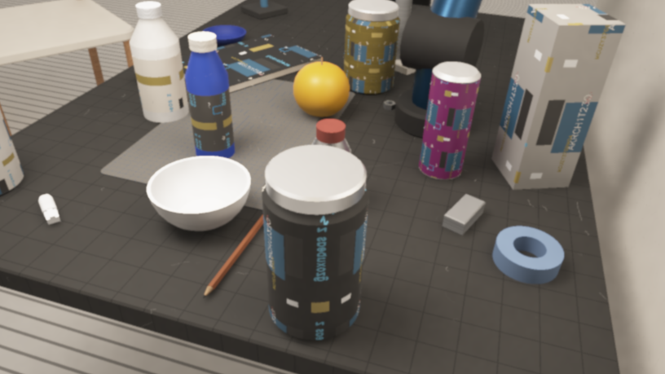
### Figure out whether the can near (448, 120) or the jar near (371, 45) is nearer the camera.
the can

### Does the spot at pixel (532, 296) lie farther from the camera than the spot at pixel (76, 358)? (Y/N)
N

### Guess how far the box near (554, 93) is from the lens. Measure in inches. Round it. Don't use digits.
twenty-two inches

